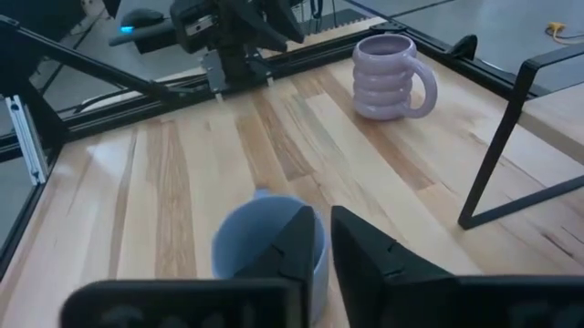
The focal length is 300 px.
Hey, is the mug at (388, 64) more than 60 centimeters away from the gripper's fingertips if you measure in a straight line? Yes or no? Answer: no
Measured directly from the gripper's fingertips, is the handle at (414, 113) more than 20 centimeters away? Yes or no? Answer: yes
